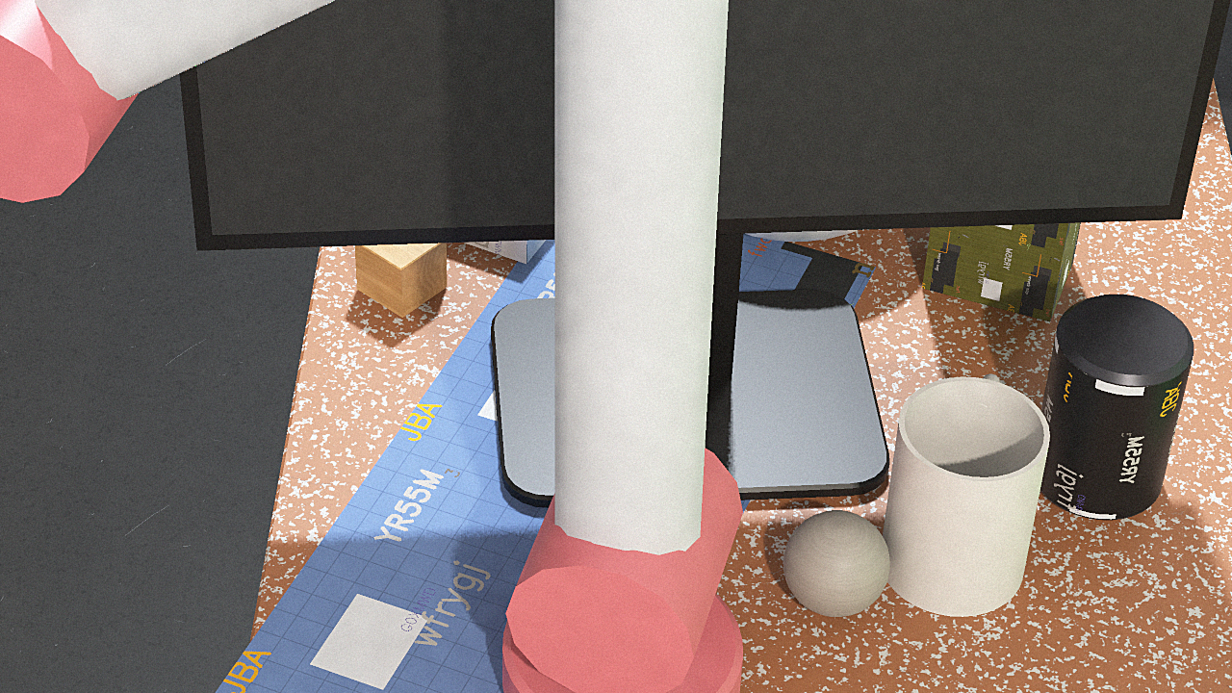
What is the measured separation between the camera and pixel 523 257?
1622 millimetres

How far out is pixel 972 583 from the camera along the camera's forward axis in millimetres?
1403

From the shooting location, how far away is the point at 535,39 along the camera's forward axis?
1.353m

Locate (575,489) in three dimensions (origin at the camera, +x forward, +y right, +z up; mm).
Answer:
(1246, -19, -67)

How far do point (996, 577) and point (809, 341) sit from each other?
22.2cm

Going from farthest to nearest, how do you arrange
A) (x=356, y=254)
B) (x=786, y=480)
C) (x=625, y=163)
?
(x=356, y=254) > (x=786, y=480) > (x=625, y=163)

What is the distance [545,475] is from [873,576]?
0.202 meters

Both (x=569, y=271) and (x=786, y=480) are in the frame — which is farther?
(x=786, y=480)

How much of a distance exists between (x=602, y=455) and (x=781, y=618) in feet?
0.778

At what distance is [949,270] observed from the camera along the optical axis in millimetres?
1603

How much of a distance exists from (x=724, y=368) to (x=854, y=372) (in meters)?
0.078

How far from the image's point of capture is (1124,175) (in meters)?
1.447

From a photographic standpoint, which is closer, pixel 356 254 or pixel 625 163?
pixel 625 163

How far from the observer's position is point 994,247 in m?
1.579

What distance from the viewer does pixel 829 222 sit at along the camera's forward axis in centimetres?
145.2

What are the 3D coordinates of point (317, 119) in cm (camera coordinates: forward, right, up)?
(137.5, -15.5, 11.8)

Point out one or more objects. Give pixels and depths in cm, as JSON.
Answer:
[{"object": "monitor", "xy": [794, 157], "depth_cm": 141.9}, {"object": "mug", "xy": [960, 518], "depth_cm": 137.0}]

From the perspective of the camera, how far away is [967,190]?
1.445m
